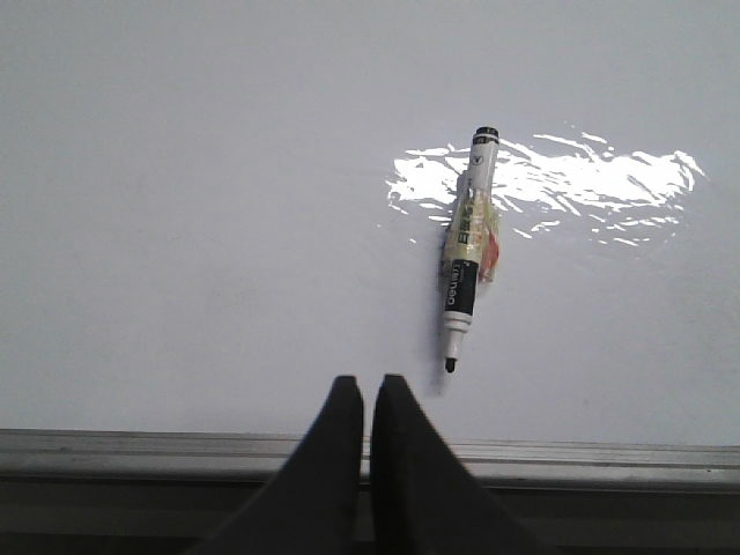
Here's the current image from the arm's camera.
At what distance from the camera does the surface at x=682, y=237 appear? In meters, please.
The depth is 0.332 m.

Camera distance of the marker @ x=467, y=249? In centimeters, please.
Somewhere near 29.8 cm.

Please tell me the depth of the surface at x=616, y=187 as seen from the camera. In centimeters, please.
The surface at x=616, y=187 sits about 34.1 cm away.

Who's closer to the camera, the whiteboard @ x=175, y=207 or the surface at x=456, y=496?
Should be the surface at x=456, y=496.

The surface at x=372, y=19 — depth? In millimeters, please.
Depth: 376 mm.

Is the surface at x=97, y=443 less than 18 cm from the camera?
No

